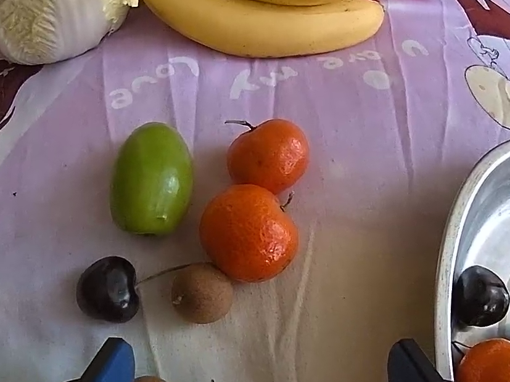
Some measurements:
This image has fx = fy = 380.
A hand reaching in from which edge of the photo is more likely to knock the dark cherry located at (107, 296), right or left? Answer in JSON.
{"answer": "left"}
If the robot must leave behind whichever item appears nearer the top of the photo, which of the dark cherry located at (107, 296) or the green fruit located at (152, 171) does it take? Answer in JSON.
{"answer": "the dark cherry"}
If this photo were placed immediately to the left of another photo, would the green fruit located at (152, 171) be closer to the join than to this photo's outer edge? Answer in JSON.
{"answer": "no"}
Would swinging the camera right bring the green fruit located at (152, 171) closer to the middle of the image? Answer in JSON.
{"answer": "no"}
